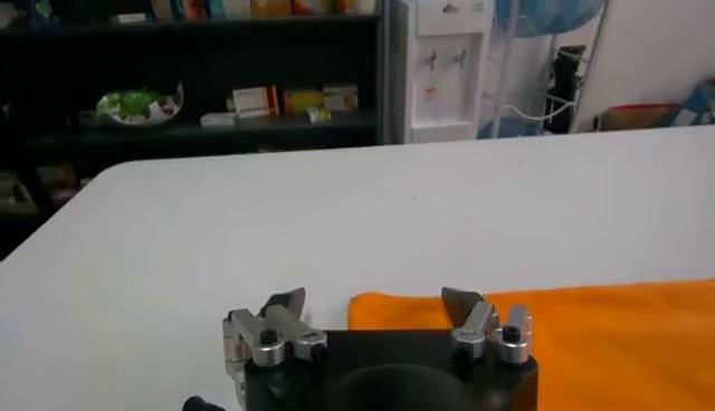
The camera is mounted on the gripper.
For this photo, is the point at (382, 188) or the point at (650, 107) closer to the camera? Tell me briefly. The closer one is the point at (382, 188).
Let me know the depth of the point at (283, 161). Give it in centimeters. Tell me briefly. That's 41.5 centimetres.
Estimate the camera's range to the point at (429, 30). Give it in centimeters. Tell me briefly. I'd estimate 120.1 centimetres.
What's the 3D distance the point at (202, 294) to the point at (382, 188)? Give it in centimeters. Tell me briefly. Roughly 18.5 centimetres.
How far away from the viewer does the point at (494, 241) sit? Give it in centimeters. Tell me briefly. The camera is 28.4 centimetres from the point at (494, 241).
